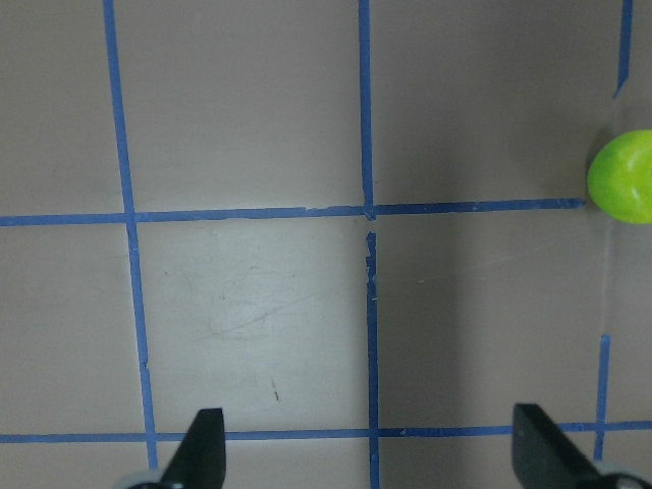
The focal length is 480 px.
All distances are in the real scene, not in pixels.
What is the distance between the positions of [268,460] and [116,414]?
0.174m

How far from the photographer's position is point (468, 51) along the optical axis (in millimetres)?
443

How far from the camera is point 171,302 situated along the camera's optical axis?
496 millimetres

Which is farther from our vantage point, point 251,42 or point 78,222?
point 78,222

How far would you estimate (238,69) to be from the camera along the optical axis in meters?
0.449

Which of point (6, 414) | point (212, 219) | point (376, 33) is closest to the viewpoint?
point (376, 33)

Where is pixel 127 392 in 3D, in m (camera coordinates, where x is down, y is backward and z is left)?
(0.161, -0.515, 0.223)

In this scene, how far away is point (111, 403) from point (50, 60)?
13.97 inches

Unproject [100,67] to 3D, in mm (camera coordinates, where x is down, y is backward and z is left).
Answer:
(-166, -449, 221)

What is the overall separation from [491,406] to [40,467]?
50.6 cm

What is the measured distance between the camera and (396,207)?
1.554 feet

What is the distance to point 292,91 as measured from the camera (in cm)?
45.2

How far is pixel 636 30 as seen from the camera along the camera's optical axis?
437mm

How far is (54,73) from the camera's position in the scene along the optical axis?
0.450 metres

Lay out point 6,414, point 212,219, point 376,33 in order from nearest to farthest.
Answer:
point 376,33 < point 212,219 < point 6,414

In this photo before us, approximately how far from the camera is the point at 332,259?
0.485 meters

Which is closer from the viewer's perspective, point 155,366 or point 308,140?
point 308,140

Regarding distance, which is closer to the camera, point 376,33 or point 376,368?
point 376,33

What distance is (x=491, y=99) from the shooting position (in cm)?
45.2

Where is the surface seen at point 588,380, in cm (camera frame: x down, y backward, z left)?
(14.6, -50.7, -27.1)

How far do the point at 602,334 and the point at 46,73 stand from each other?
612mm

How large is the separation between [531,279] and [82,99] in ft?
1.565

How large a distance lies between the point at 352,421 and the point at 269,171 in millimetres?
282
